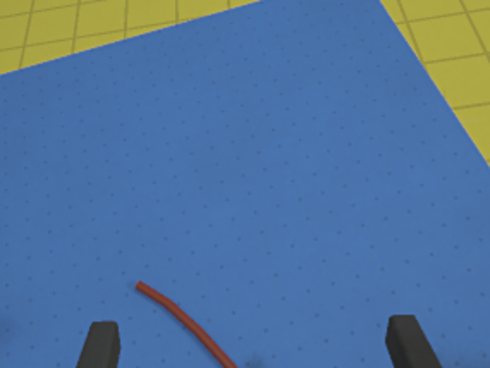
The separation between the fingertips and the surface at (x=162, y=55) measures 26.0 cm.
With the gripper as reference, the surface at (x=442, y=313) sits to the right.
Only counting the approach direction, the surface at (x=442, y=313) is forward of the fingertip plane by 8.2 cm.
